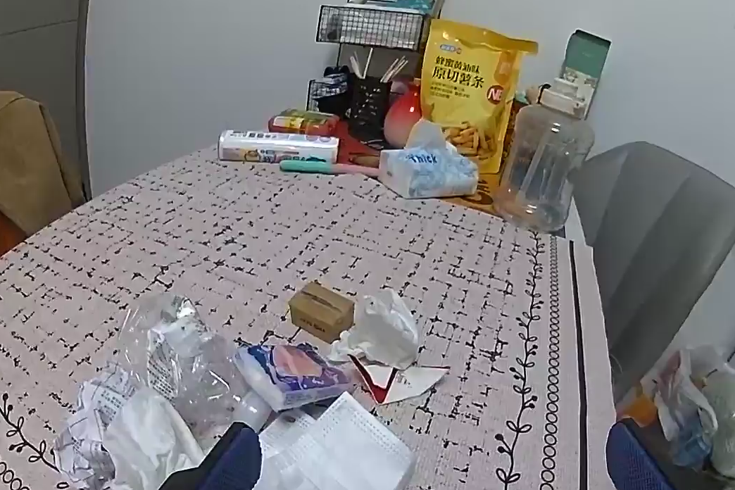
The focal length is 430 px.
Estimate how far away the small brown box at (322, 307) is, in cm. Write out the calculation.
Actual size ~ 3.9 cm
Opposite edges: (309, 332), (332, 291)
Apparent size = sqrt((332 - 309)**2 + (332 - 291)**2) = 47 px
Depth = focal length * actual size / apparent size = 430 * 3.9 / 47 = 35.7 cm
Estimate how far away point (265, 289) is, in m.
0.384
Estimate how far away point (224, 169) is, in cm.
59.9
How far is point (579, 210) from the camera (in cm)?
96.0
